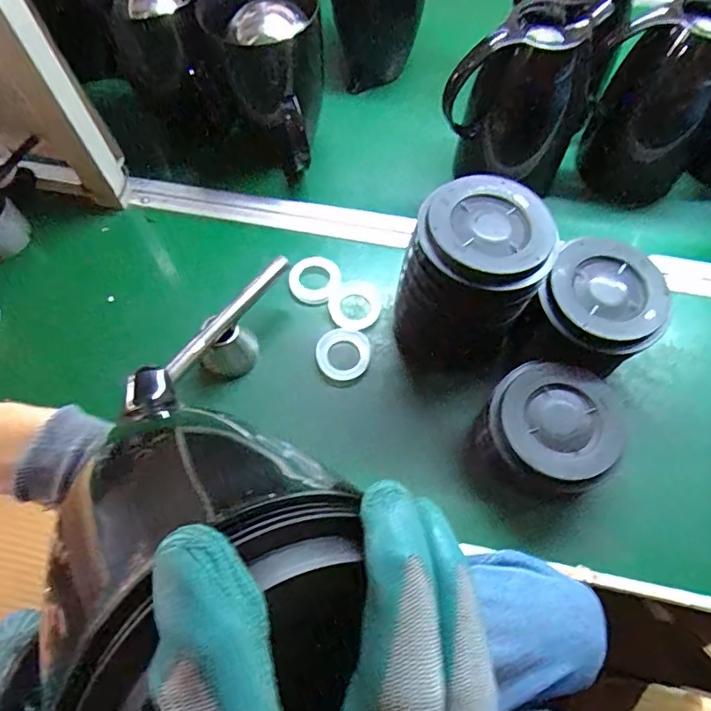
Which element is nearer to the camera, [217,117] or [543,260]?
[543,260]

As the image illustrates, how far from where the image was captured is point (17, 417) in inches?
12.26

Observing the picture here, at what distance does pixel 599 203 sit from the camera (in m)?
0.702

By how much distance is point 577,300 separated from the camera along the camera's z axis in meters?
0.488

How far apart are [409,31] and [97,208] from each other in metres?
0.486

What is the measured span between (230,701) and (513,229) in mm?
421

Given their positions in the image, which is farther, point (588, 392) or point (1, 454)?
point (588, 392)

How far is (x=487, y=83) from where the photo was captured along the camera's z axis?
1.829ft

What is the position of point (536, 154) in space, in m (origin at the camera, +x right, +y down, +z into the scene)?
(0.217, -0.241, 0.625)

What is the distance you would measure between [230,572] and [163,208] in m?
0.639

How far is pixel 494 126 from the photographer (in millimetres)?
598

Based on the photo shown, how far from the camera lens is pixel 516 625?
400 mm

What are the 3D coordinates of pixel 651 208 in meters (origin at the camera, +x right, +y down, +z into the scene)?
(0.388, -0.193, 0.683)

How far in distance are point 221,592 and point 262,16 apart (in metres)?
0.611

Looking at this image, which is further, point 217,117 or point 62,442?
point 217,117

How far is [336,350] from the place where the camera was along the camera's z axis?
0.572m

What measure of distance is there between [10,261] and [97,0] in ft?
1.053

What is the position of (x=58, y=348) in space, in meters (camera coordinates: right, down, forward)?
(-0.380, -0.010, 0.667)

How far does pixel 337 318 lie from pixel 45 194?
427mm

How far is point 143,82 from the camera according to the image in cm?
71.7

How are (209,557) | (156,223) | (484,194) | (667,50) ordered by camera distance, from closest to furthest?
(209,557)
(484,194)
(667,50)
(156,223)

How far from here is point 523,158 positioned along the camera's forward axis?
24.73 inches

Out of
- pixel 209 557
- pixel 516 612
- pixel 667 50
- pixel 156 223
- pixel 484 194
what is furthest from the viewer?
pixel 156 223
